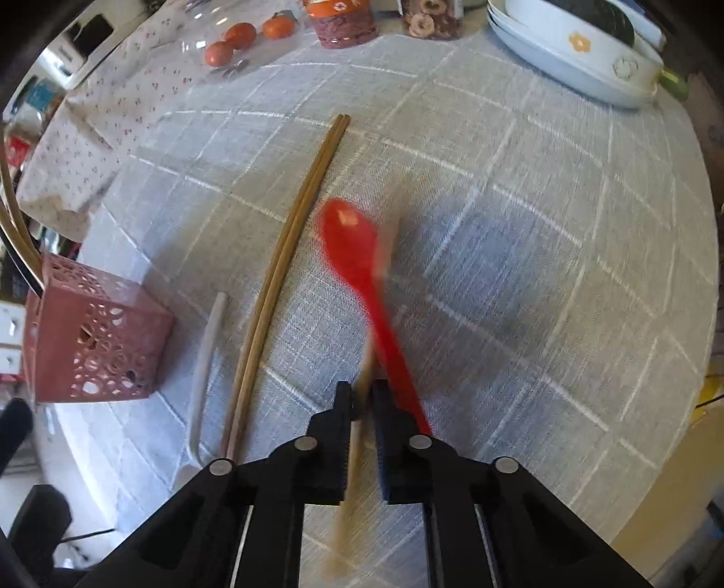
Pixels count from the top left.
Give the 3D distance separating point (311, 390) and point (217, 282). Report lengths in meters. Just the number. 0.087
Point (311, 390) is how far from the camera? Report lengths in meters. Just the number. 0.132
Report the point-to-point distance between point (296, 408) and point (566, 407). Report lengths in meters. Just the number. 0.136
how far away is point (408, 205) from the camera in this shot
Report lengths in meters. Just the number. 0.133
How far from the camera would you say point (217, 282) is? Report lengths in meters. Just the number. 0.151
